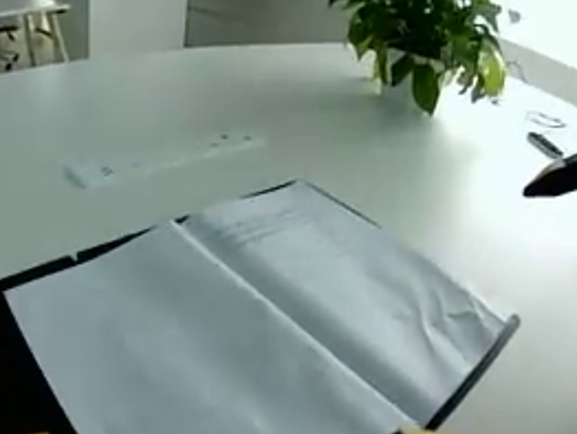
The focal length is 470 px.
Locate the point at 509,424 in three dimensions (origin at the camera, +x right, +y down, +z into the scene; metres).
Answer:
(0.178, 0.157, 0.308)

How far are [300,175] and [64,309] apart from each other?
356 millimetres

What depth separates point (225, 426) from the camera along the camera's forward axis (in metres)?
0.273

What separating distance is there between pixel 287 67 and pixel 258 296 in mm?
888

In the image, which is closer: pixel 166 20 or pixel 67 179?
pixel 67 179

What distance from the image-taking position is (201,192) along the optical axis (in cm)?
52.7

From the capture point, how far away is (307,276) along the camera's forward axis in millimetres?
408

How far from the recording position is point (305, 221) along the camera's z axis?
1.621 ft

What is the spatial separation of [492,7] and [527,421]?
0.813 m

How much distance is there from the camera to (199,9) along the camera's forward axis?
3542mm

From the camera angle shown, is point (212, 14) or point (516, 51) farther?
point (212, 14)

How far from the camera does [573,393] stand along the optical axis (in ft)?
1.119

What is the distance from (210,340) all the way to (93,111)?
529 millimetres

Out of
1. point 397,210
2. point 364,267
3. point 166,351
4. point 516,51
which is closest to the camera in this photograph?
point 166,351

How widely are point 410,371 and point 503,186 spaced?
1.592 ft

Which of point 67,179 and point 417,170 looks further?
point 417,170

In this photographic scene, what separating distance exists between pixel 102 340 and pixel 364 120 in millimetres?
669

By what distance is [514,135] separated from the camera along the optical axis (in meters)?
0.994

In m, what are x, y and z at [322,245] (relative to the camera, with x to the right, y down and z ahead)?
(0.034, 0.028, 0.456)

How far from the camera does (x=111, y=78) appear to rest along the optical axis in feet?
2.904

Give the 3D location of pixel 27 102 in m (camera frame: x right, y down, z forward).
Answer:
(-0.460, -0.211, 0.718)

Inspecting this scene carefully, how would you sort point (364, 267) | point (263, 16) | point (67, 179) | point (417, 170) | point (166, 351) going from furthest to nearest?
1. point (263, 16)
2. point (417, 170)
3. point (67, 179)
4. point (364, 267)
5. point (166, 351)

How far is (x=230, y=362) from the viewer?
318 millimetres
